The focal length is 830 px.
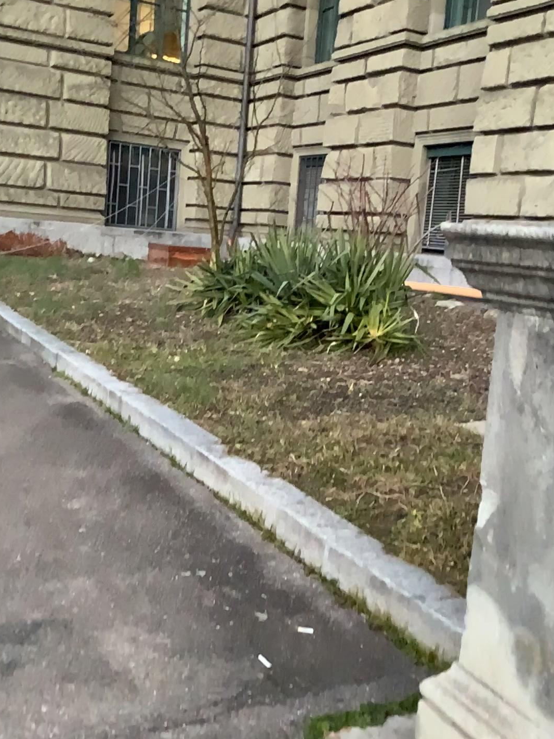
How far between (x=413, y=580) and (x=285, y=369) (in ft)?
8.57

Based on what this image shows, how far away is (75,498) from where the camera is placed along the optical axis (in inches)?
118

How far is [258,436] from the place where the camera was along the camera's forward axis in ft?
11.5

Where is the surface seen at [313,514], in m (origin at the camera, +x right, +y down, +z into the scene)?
(0.12, 0.46, 2.69)

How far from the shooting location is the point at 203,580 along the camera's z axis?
2434mm

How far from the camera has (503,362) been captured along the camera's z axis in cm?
155

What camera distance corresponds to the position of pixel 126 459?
3.50 meters

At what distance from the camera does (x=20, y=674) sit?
187cm

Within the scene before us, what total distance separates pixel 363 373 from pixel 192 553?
2208 mm

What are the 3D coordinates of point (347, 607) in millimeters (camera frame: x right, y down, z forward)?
(207, 690, 2442)

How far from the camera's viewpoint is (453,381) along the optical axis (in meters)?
4.39

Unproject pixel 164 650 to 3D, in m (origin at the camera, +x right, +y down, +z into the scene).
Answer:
(-0.27, 0.67, 2.03)

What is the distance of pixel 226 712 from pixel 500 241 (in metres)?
1.12

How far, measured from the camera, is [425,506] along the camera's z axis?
2.68 meters

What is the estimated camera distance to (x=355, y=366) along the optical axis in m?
4.86
